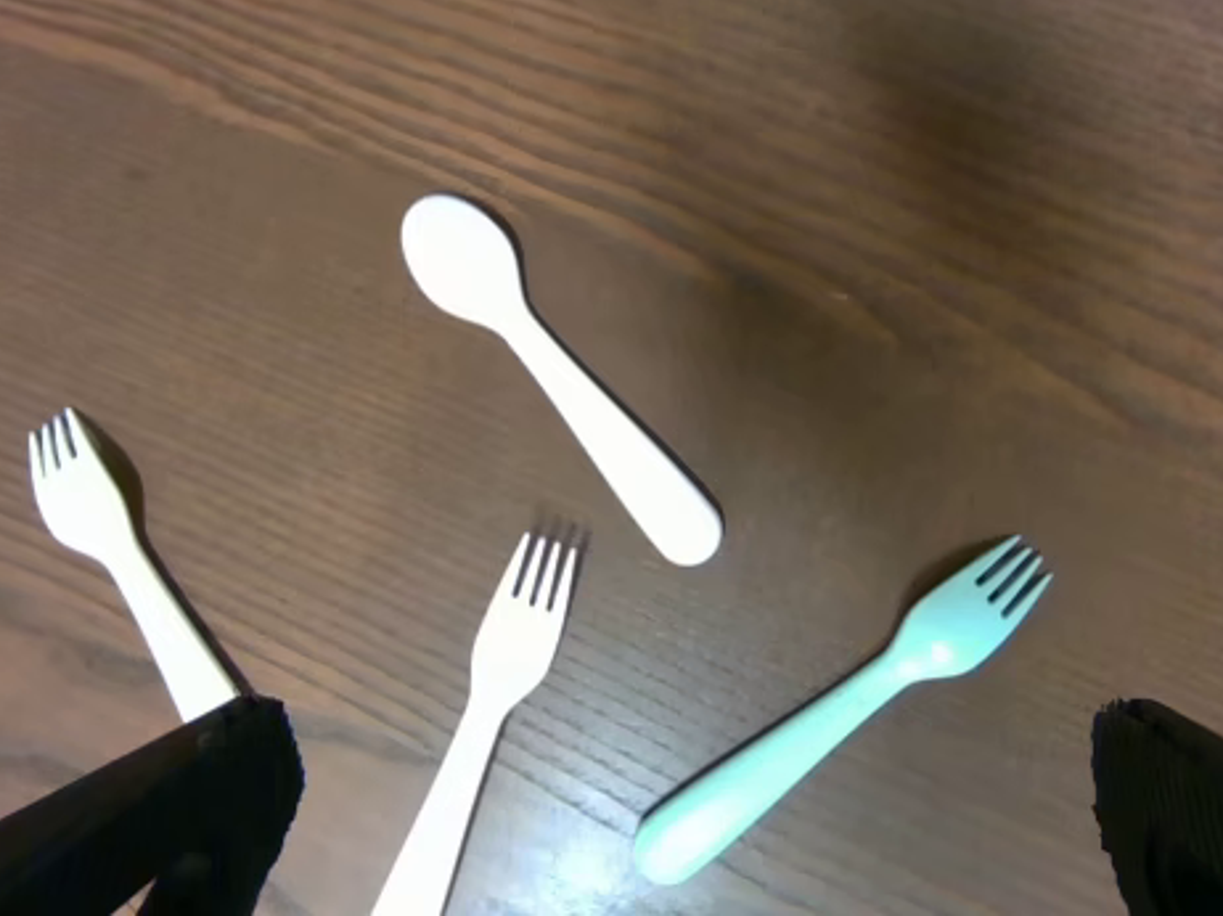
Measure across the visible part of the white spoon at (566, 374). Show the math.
Actual size ≈ 15.9 cm
Edges: (413, 205), (719, 542)
Apparent size = √((719 − 413)² + (542 − 205)²) = 455 px
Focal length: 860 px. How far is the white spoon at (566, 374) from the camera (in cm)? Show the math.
Distance from the camera = focal length × actual size ÷ apparent size = 860 × 15.9 ÷ 455 = 30.1 cm
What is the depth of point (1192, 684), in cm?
26.7
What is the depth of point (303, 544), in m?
0.293
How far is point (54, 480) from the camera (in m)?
0.295
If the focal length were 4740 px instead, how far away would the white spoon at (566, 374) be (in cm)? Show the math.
Distance from the camera = focal length × actual size ÷ apparent size = 4740 × 15.9 ÷ 455 = 165.6 cm
